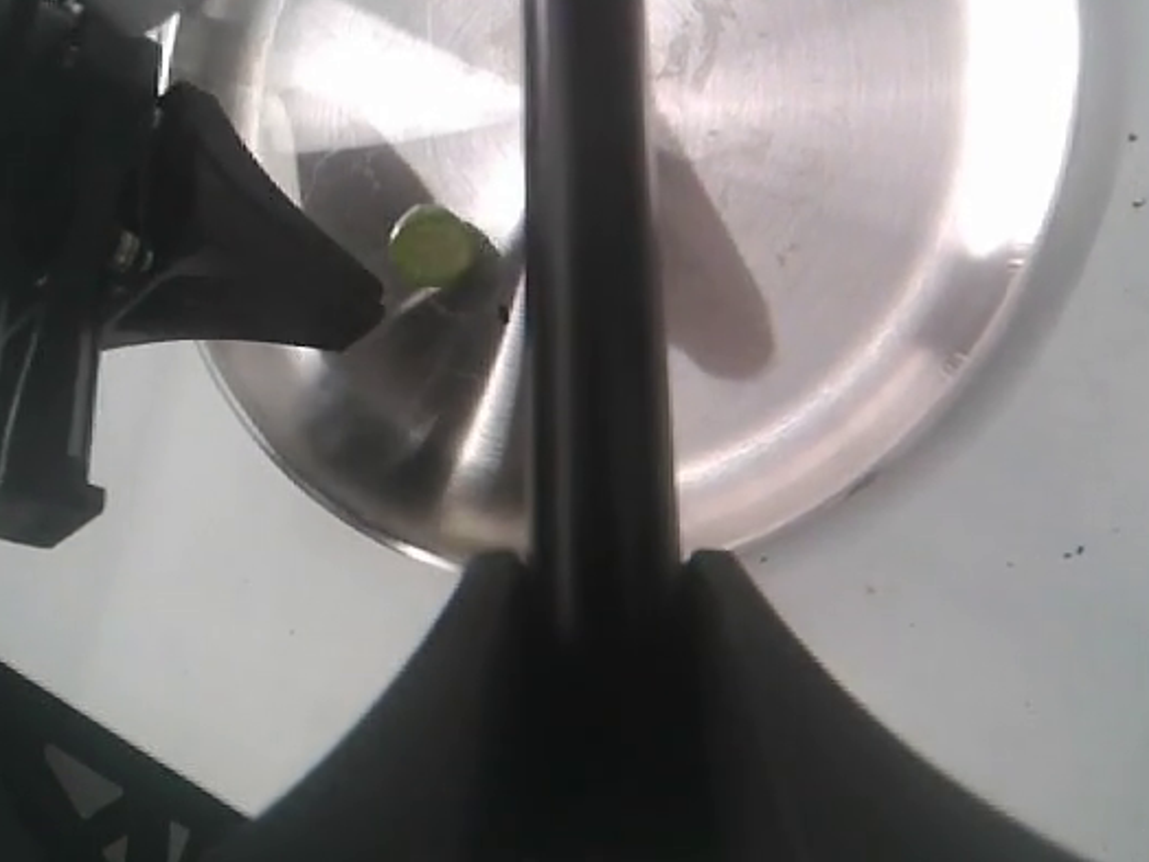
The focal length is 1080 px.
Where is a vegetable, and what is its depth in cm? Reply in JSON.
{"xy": [437, 246], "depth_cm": 30.6}
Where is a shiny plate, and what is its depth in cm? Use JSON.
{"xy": [865, 58], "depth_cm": 27.8}
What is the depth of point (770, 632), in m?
0.101
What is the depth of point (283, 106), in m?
0.342
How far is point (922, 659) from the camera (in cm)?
26.4
